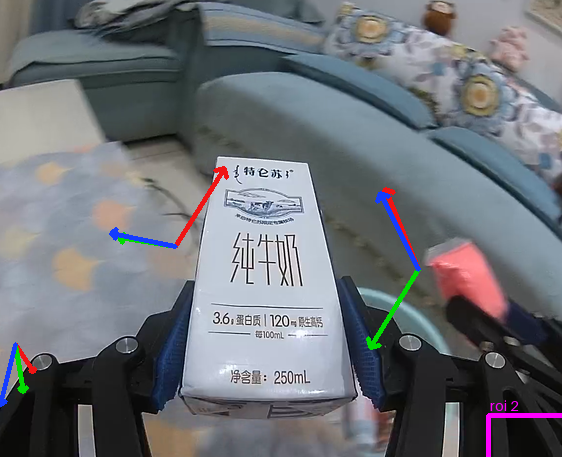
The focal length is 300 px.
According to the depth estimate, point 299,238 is 12.5 cm from the camera.
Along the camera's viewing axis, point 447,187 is 65.7 cm out.
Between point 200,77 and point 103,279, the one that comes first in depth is point 103,279.
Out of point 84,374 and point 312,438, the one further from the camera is point 312,438.
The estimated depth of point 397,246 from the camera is 69.3 cm.
